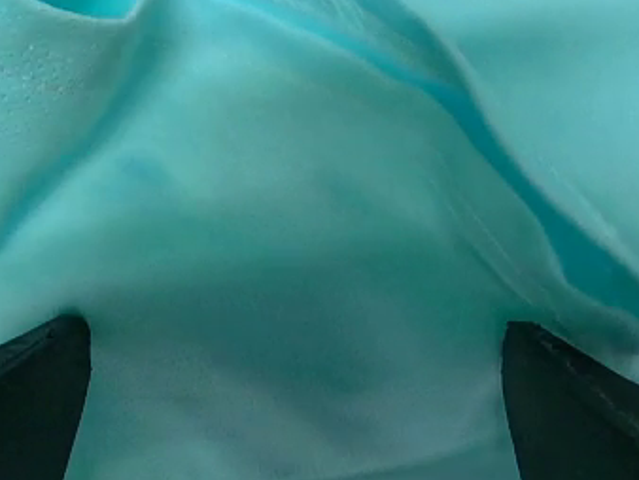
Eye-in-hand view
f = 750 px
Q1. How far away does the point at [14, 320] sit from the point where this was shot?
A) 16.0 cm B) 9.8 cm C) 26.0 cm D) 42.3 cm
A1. A)

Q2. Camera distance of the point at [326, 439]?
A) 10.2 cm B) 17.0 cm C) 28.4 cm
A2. B)

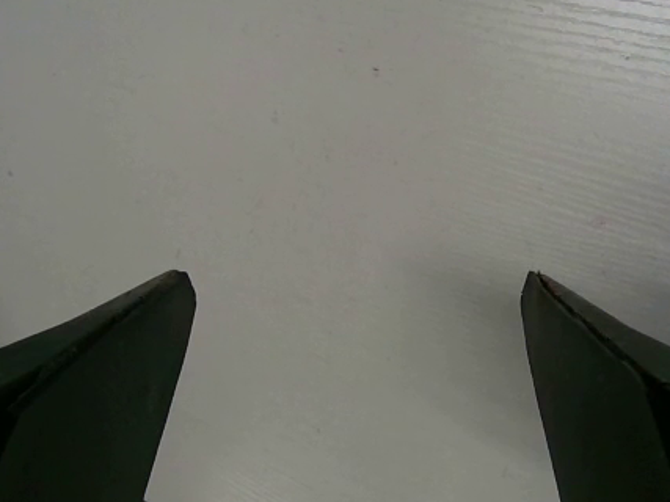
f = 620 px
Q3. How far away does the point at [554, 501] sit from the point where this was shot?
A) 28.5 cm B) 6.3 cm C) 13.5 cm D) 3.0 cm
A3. A)

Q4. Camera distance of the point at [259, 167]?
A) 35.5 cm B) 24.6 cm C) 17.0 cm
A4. A)

